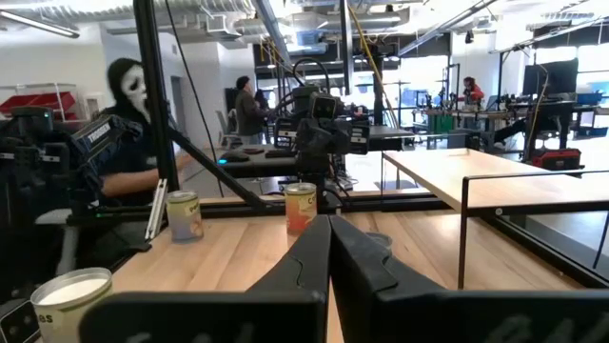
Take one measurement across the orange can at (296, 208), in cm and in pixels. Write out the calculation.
Actual span ~ 6.0 cm
Edge pixels: (285, 209), (316, 207)
Span in pixels = sqrt((316 - 285)**2 + (209 - 207)**2) = 31 px
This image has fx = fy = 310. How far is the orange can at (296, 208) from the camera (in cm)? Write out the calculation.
Depth = focal length * actual span / span in pixels = 310 * 6.0 / 31 = 60.0 cm
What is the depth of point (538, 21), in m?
4.588
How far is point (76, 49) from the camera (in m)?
4.282
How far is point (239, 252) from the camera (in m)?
0.589
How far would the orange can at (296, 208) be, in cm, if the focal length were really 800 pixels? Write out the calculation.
Depth = focal length * actual span / span in pixels = 800 * 6.0 / 31 = 154.8 cm
